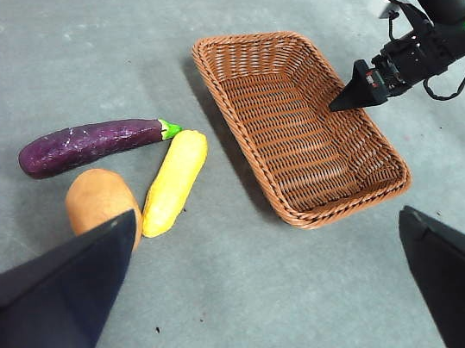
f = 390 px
If you scanned the image starting at its right edge, which would you reach last, the yellow corn cob at [185, 158] or the rounded orange-brown potato at [100, 195]? Answer: The rounded orange-brown potato
If the rounded orange-brown potato at [100, 195] slides left in the image, does the sideways gap between it and the yellow corn cob at [185, 158] get smaller? Answer: No
If the photo were rotated a quarter turn clockwise, would the shallow reddish-brown woven wicker basket at [324, 164] end up nearer the bottom or top? Answer: Bottom
